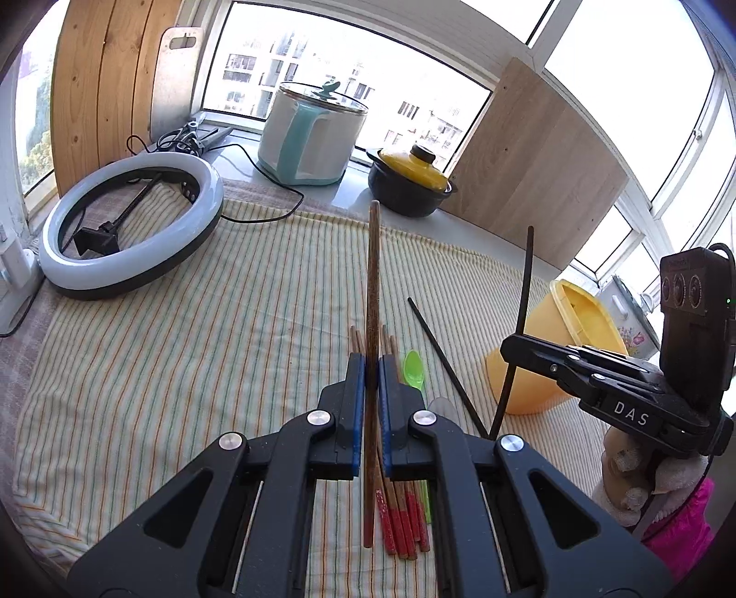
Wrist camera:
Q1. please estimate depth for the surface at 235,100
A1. 50.1 cm

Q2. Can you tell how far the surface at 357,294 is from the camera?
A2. 32.8 cm

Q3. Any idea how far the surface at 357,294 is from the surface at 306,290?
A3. 6.1 cm

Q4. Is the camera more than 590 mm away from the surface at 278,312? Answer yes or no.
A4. No

